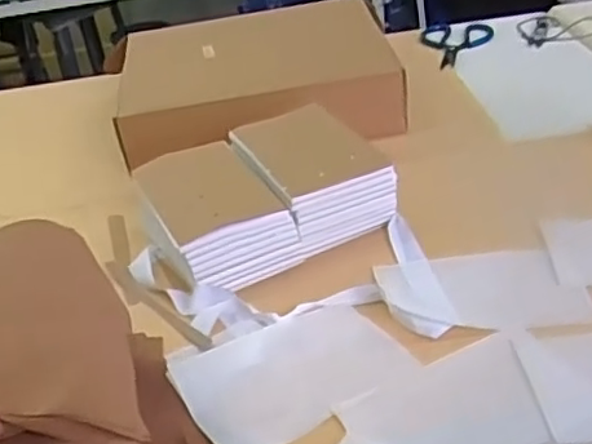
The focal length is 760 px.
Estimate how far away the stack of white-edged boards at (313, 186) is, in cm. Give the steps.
Endpoints: (282, 114), (365, 232)
Physical size ≈ 15.4 cm
Size in the image = √((365 − 282)² + (232 − 114)²) = 144 px
Distance = focal length × physical size / size in the image = 760 × 15.4 / 144 = 81.3 cm
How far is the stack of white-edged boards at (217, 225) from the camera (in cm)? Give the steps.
Endpoints: (184, 149), (246, 287)
Physical size ≈ 15.3 cm
Size in the image = √((246 − 184)² + (287 − 149)²) = 151 px
Distance = focal length × physical size / size in the image = 760 × 15.3 / 151 = 77.0 cm
